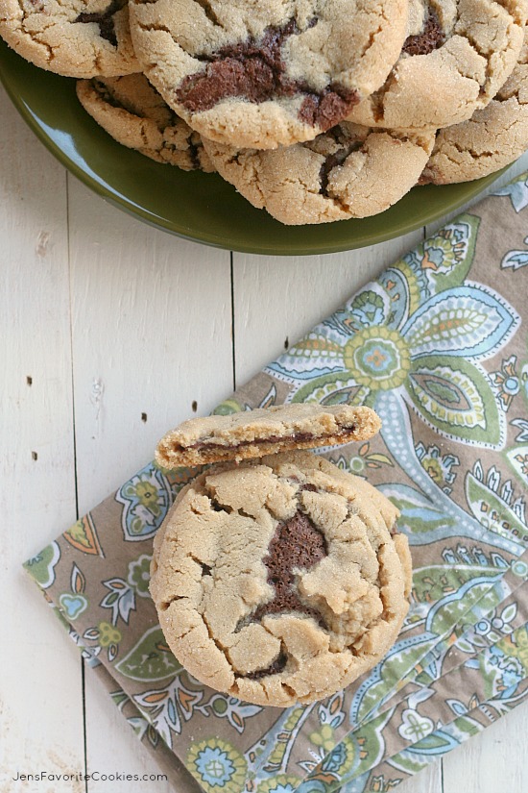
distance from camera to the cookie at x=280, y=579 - 397 millimeters
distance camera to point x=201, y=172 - 412 millimeters
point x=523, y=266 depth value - 438 millimeters
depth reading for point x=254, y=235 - 415 millimeters
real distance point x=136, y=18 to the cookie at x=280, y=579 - 180 millimeters
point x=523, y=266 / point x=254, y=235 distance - 99 millimeters
